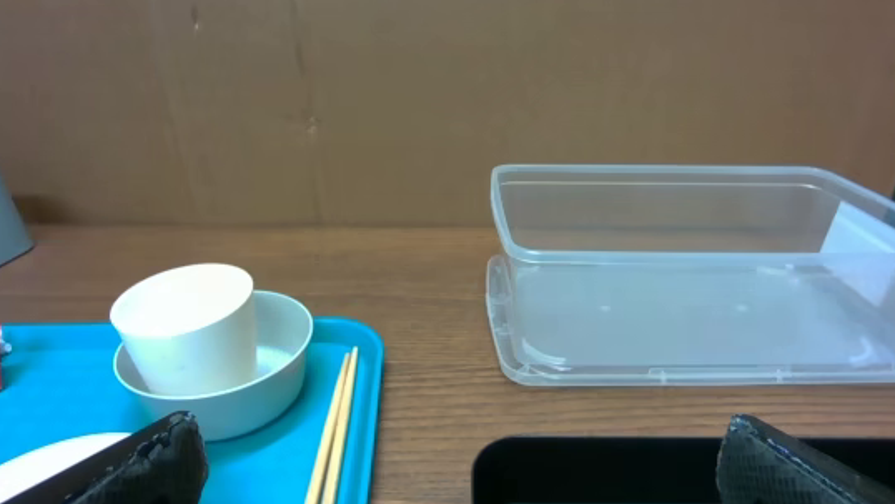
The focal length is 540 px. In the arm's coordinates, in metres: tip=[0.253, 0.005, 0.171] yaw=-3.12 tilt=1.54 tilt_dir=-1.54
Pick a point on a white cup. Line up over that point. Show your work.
White cup: at (182, 315)
Going straight down, the gripper lands: below the picture
Gap right in the picture: about -0.163 m
Gap up in the picture: about 0.191 m
Picture right, in the arm's axes = (cos(yaw), sin(yaw)) = (cos(-3.12), sin(-3.12)) = (-1.000, -0.022)
Picture up, in the arm's axes = (-sin(yaw), cos(yaw)) = (0.022, -1.000)
Move = gap right * picture right + gap up * picture up = -0.163 * (-1.000, -0.022) + 0.191 * (0.022, -1.000) = (0.167, -0.187) m
Target = tip + move = (0.253, 0.005) + (0.167, -0.187) = (0.420, -0.182) m
Length of the move = sqrt(0.167^2 + (-0.187)^2) = 0.251 m
Lined up to begin with (within 0.02 m)? 0.251 >= 0.02, so no
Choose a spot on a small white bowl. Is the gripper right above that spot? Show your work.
Small white bowl: at (233, 411)
Going straight down, the gripper lands: below the picture
Gap right in the picture: about -0.136 m
Gap up in the picture: about 0.172 m
Picture right, in the arm's axes = (cos(yaw), sin(yaw)) = (cos(-3.12), sin(-3.12)) = (-1.000, -0.022)
Picture up, in the arm's axes = (-sin(yaw), cos(yaw)) = (0.022, -1.000)
Move = gap right * picture right + gap up * picture up = -0.136 * (-1.000, -0.022) + 0.172 * (0.022, -1.000) = (0.140, -0.169) m
Target = tip + move = (0.253, 0.005) + (0.140, -0.169) = (0.393, -0.164) m
Length of the move = sqrt(0.140^2 + (-0.169)^2) = 0.219 m
Lined up (within 0.02 m)? 0.219 >= 0.02, so no
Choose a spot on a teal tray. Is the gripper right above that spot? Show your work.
Teal tray: at (62, 401)
Going straight down, the gripper lands: below the picture
Gap right in the picture: about -0.273 m
Gap up in the picture: about 0.206 m
Picture right, in the arm's axes = (cos(yaw), sin(yaw)) = (cos(-3.12), sin(-3.12)) = (-1.000, -0.022)
Picture up, in the arm's axes = (-sin(yaw), cos(yaw)) = (0.022, -1.000)
Move = gap right * picture right + gap up * picture up = -0.273 * (-1.000, -0.022) + 0.206 * (0.022, -1.000) = (0.278, -0.200) m
Target = tip + move = (0.253, 0.005) + (0.278, -0.200) = (0.531, -0.195) m
Length of the move = sqrt(0.278^2 + (-0.200)^2) = 0.342 m
Lined up (within 0.02 m)? 0.342 >= 0.02, so no
